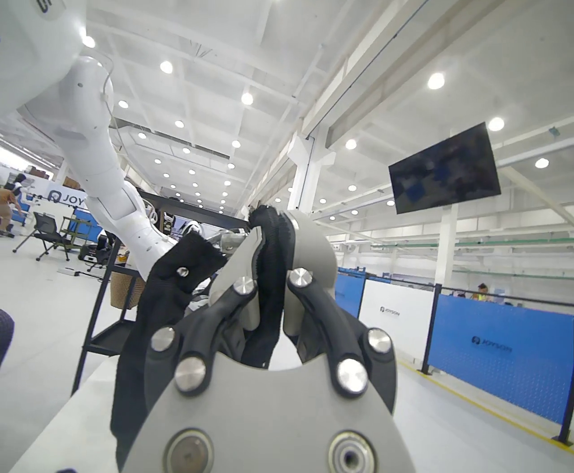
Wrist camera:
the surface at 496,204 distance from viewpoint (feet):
12.7
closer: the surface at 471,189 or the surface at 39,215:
surface at 471,189
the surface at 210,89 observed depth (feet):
13.8
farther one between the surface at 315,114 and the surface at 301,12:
surface at 315,114
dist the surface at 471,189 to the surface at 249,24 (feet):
12.5
